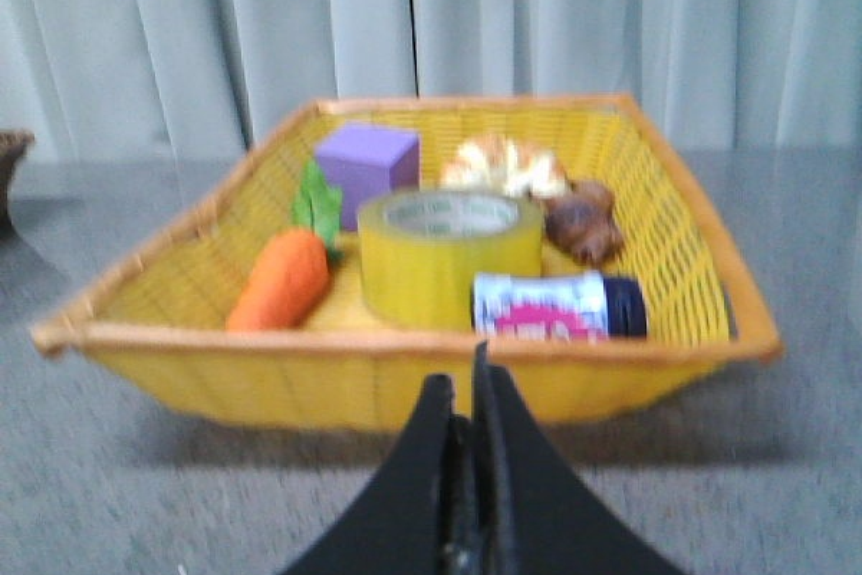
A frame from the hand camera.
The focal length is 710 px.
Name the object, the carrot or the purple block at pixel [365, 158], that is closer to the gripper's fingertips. carrot
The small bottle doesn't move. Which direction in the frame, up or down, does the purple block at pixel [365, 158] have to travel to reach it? down
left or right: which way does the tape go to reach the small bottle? right
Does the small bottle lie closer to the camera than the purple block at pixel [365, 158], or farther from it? closer
